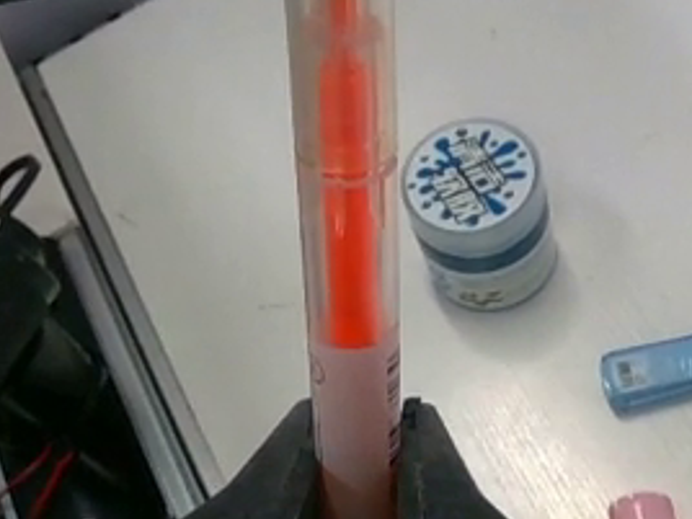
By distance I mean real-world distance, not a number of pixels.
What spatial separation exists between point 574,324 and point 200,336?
0.192m

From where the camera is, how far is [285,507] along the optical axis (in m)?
0.102

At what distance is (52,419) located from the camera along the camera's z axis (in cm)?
49.1

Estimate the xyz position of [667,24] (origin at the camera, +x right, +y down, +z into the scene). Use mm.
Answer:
(176, -129, 550)

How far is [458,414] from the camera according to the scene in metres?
0.468

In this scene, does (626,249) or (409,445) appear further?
(626,249)

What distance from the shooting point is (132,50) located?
657 mm

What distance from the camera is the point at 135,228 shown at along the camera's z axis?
0.581 m

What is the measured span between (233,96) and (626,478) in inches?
12.76

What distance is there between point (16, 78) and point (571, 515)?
449 millimetres

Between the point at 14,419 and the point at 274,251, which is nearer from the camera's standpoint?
the point at 14,419

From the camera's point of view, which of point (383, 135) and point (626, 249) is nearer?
point (383, 135)

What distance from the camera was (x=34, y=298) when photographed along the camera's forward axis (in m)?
0.436

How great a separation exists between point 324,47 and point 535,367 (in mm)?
388

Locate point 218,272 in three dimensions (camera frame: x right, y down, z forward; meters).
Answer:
(-0.068, 0.007, 0.549)

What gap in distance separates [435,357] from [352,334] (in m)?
0.380

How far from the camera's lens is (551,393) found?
45.9cm

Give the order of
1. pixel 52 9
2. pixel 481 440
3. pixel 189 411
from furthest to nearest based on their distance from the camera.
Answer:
pixel 52 9 → pixel 189 411 → pixel 481 440

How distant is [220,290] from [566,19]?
0.246 m

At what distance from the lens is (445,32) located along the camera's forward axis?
1.939 ft

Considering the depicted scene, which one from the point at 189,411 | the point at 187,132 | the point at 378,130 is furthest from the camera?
the point at 187,132

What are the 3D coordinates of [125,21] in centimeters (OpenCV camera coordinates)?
(-14.3, -15.4, 67.5)

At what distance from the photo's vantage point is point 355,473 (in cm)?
11.9
